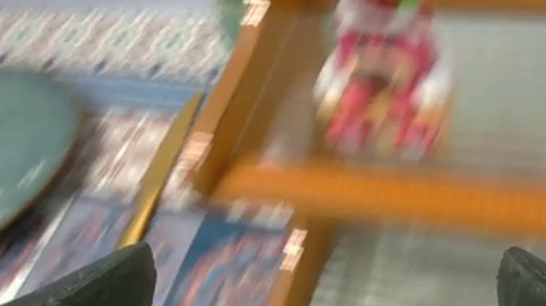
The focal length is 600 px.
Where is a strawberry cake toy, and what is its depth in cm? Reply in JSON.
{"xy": [383, 94], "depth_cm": 22.9}
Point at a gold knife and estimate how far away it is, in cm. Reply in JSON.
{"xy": [155, 178], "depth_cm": 47.3}
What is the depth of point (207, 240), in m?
0.43
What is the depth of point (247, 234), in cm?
42.6
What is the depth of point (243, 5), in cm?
45.0
